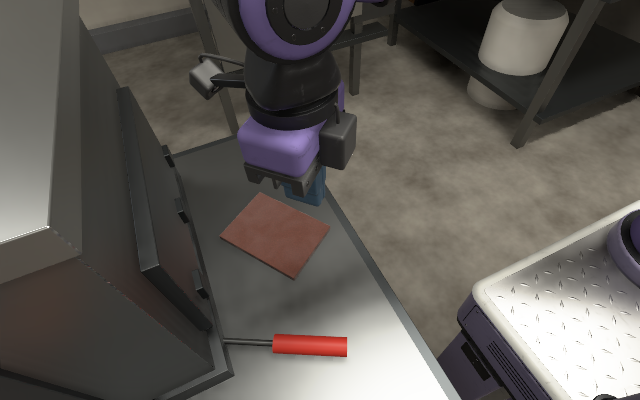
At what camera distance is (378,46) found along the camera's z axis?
9.996ft

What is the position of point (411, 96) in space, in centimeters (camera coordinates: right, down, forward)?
(69.0, -78.1, 256.3)

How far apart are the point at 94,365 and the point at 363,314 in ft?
1.525

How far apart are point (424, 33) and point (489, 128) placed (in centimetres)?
91.8

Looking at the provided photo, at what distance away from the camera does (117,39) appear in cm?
314.8

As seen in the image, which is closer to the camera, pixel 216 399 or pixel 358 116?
pixel 216 399

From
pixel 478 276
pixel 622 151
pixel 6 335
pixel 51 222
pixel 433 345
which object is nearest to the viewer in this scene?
pixel 51 222

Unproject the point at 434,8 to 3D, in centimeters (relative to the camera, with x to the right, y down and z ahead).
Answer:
(96.6, -161.6, 286.5)

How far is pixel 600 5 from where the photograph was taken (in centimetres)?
150.8

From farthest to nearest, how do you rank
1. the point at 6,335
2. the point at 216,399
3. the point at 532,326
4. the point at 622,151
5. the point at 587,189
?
the point at 622,151 > the point at 587,189 > the point at 216,399 > the point at 532,326 > the point at 6,335

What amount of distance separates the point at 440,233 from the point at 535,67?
130.8 centimetres

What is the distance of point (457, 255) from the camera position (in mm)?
1718

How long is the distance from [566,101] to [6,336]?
2544 millimetres

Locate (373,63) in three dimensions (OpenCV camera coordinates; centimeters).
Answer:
(45.3, -115.5, 287.5)

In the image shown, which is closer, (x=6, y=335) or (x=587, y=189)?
(x=6, y=335)

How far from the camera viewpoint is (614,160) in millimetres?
2068

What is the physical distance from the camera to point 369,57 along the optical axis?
293.7 centimetres

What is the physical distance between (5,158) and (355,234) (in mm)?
652

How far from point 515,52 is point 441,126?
601mm

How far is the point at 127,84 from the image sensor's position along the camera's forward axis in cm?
284.7

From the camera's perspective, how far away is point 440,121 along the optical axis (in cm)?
236.8

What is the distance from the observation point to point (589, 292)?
1.990 feet

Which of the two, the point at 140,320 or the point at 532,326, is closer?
the point at 140,320
